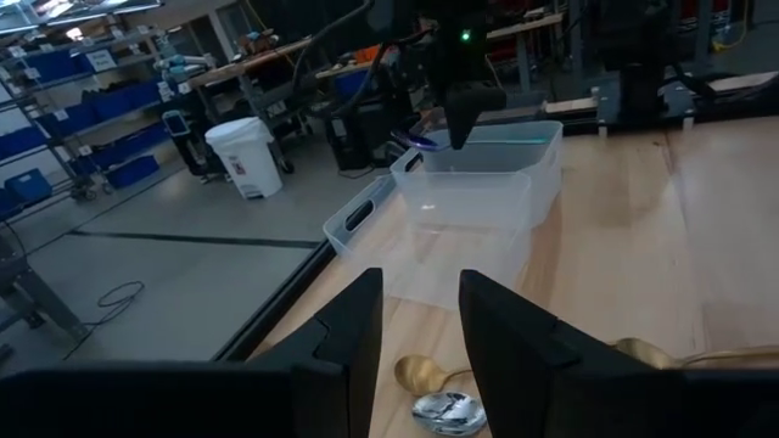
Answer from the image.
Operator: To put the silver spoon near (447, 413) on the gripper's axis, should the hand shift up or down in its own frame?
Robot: The gripper should go down.
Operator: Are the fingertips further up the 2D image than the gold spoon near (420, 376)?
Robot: Yes.
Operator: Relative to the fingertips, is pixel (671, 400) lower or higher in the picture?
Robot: Pixel (671, 400) is lower in the picture.
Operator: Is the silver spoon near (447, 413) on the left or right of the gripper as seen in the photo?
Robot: For the silver spoon near (447, 413), it's right.
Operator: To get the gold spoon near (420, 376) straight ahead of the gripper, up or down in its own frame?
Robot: It's down in the gripper's frame.
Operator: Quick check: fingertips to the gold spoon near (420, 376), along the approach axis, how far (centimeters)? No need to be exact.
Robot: About 15cm.
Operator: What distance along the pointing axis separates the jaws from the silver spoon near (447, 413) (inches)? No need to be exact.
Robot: About 5in along the axis.
